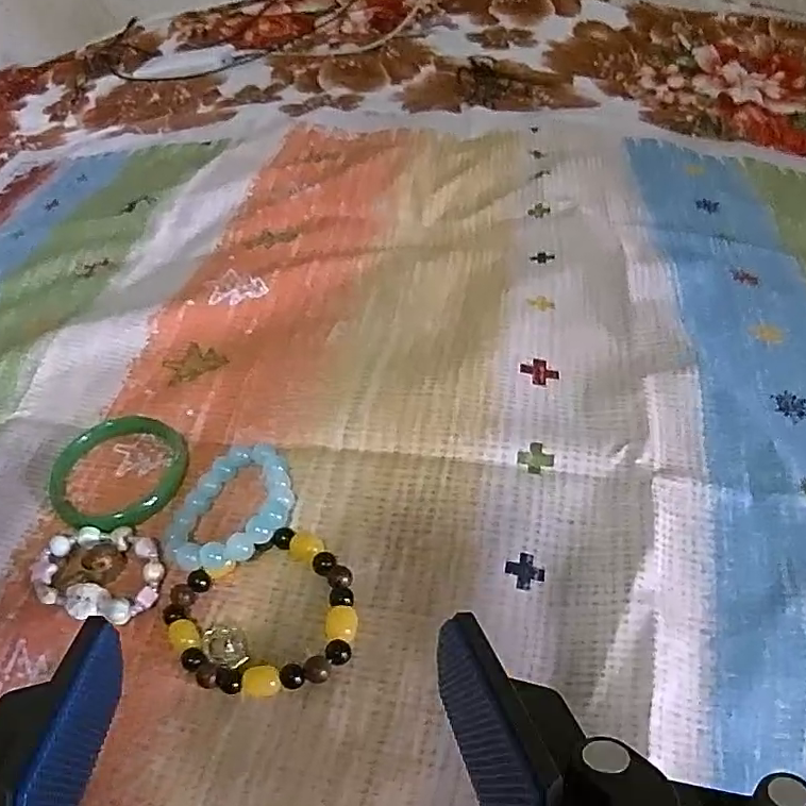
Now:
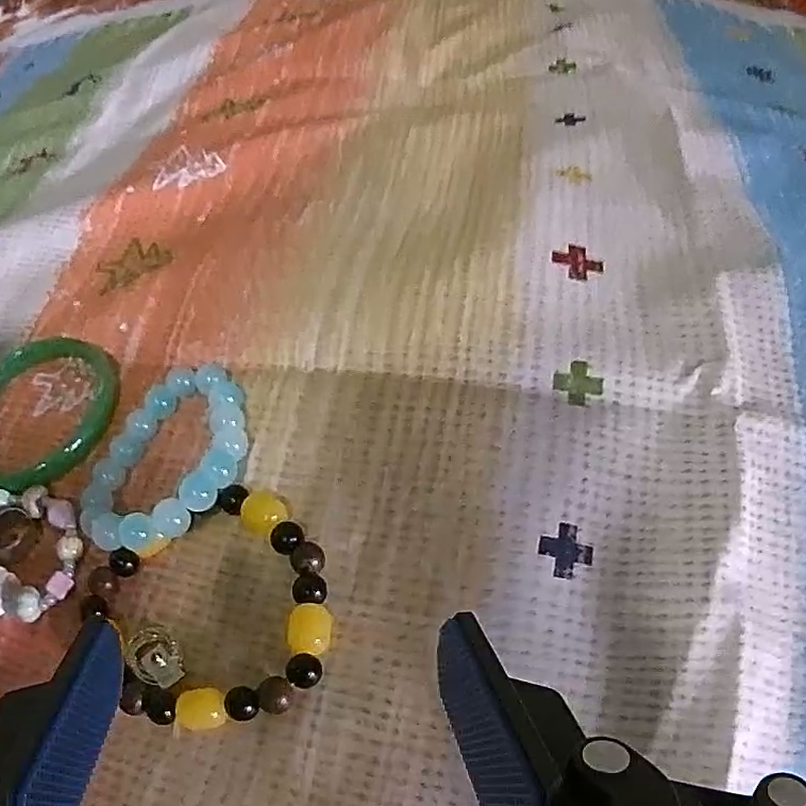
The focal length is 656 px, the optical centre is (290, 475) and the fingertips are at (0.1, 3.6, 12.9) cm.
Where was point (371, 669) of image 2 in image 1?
[387, 652]
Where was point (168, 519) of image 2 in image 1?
[238, 547]
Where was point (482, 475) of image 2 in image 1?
[465, 521]
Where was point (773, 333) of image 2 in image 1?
[688, 418]
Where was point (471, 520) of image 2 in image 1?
[458, 551]
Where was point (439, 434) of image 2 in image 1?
[434, 494]
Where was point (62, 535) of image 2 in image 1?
[146, 562]
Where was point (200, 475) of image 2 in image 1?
[261, 518]
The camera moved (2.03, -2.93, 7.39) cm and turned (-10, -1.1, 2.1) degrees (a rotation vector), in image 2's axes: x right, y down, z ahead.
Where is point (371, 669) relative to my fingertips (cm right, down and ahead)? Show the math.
Match in image 1: (387, 652)
Lens distortion: small
With the camera's turn undone = (387, 652) rotated by (10, 1.1, -2.1) degrees = (401, 530)
Parallax in y = 530 − 669 = -139 px
Pixels from centre = 530 − 475 = 55 px
Depth = (focal length × move down − pixels from centre × move ahead) ÷ parallax = (656 × (-2.93) − 55 × 7.39) ÷ (-139) = (-1922.08 − 406.45) ÷ (-139) = -2328.53 ÷ (-139) = 16.8 cm
Right of the camera ≈ 2.2 cm
Down from the camera ≈ 5.2 cm
Offset = (right, down, depth) − fingertips = (2.2, 5.2, 16.8) − (0.1, 3.6, 12.9) = (2.1, 1.6, 3.9) cm
Between the fingers? no
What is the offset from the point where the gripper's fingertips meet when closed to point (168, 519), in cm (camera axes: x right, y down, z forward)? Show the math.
Match in image 1: (238, 547)
Lens distortion: small
With the camera's turn undone = (238, 547) rotated by (10, 1.1, -2.1) degrees = (251, 434)
Parallax in y = 434 − 519 = -85 px
Pixels from centre = 434 − 475 = -41 px
Depth = (focal length × move down − pixels from centre × move ahead) ÷ parallax = (656 × (-2.93) − (-41) × 7.39) ÷ (-85) = (-1922.08 − (-302.99)) ÷ (-85) = -1619.09 ÷ (-85) = 19.0 cm
Right of the camera = (x − centre x) × depth ÷ focal length = (168 − 290) × 19.0 ÷ 656 = -3.5 cm
Down from the camera = (y − centre y) × depth ÷ focal length = (519 − 475) × 19.0 ÷ 656 = 1.3 cm
Offset = (right, down, depth) − fingertips = (-3.5, 1.3, 19.0) − (0.1, 3.6, 12.9) = (-3.6, -2.3, 6.1) cm
Between the fingers? no
